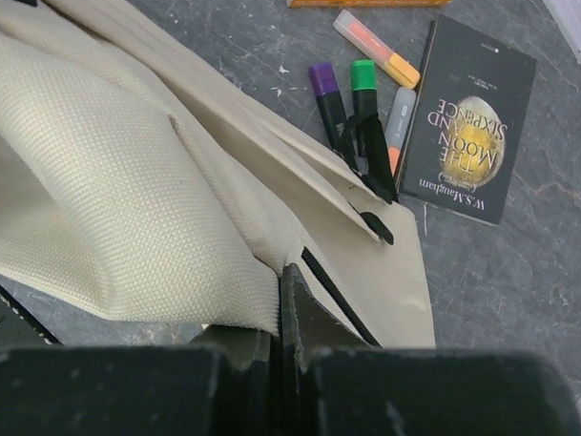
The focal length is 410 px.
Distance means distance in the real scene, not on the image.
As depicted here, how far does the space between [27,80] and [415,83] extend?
1.494 ft

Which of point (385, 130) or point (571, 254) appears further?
point (571, 254)

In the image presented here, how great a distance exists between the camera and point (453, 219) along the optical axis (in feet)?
1.69

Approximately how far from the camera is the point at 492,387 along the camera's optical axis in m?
0.03

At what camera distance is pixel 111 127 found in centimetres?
9.0

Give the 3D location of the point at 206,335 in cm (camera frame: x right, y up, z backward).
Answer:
(-1.7, -2.4, -8.4)

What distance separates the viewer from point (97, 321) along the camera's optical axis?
39.8cm

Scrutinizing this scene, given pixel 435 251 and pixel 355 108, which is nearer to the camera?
pixel 355 108

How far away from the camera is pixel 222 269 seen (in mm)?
92

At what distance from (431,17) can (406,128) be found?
0.14 m

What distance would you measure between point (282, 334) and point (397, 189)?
412 mm

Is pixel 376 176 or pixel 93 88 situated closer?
pixel 93 88

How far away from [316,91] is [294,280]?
365 mm

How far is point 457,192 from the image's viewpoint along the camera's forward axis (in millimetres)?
493

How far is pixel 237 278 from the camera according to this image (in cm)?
9.4

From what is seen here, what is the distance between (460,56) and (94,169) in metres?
0.51

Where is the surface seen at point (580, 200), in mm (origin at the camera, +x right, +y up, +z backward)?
(402, 24, -574)

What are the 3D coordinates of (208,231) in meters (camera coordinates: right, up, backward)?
(-0.019, -0.003, -0.093)

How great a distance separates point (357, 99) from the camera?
461 mm

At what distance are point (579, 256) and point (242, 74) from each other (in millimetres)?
516

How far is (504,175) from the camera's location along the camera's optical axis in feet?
1.69

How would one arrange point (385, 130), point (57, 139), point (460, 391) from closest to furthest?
1. point (460, 391)
2. point (57, 139)
3. point (385, 130)

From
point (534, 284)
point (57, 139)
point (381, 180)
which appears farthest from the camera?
point (534, 284)
